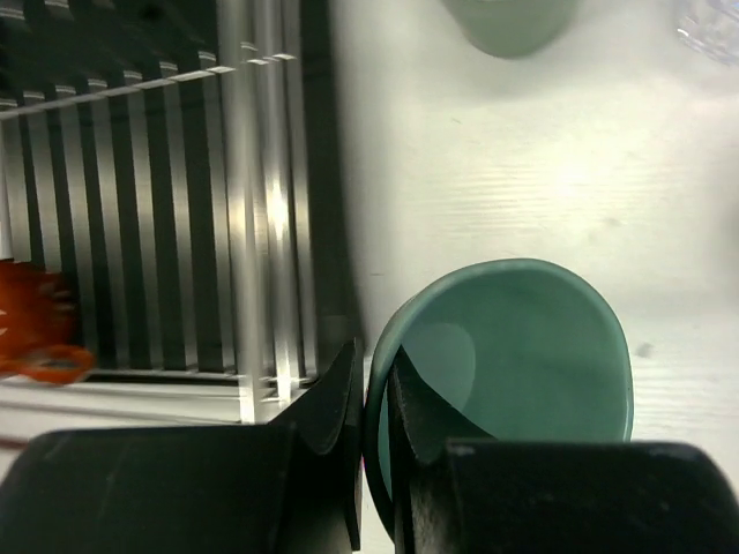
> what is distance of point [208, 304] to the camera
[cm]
32.6 cm
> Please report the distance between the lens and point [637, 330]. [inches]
10.6 in
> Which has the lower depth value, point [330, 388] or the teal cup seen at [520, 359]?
point [330, 388]
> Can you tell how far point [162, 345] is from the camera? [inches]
13.3 in
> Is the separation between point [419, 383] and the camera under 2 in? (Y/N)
N
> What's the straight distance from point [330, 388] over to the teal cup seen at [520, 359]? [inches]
3.3 in
